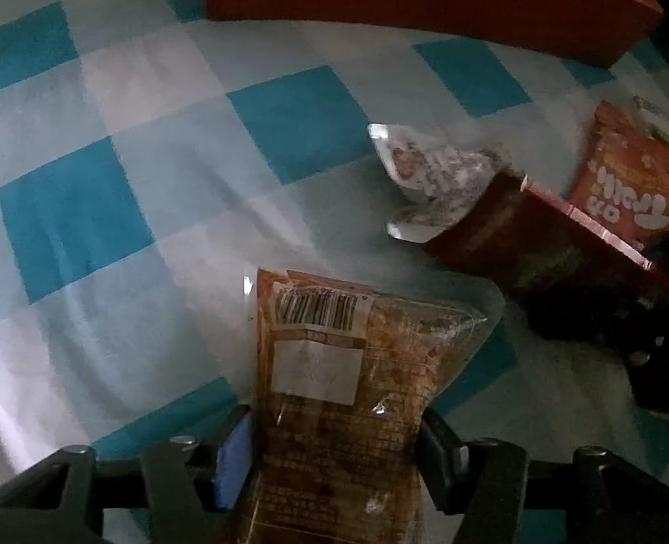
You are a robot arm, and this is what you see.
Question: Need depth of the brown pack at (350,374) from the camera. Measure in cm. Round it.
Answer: 14

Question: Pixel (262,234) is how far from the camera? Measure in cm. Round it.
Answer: 19

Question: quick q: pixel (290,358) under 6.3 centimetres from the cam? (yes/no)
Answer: No.

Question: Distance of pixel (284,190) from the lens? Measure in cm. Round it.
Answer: 19

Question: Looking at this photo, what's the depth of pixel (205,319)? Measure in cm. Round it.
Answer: 17

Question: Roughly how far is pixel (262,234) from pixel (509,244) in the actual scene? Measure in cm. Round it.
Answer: 9

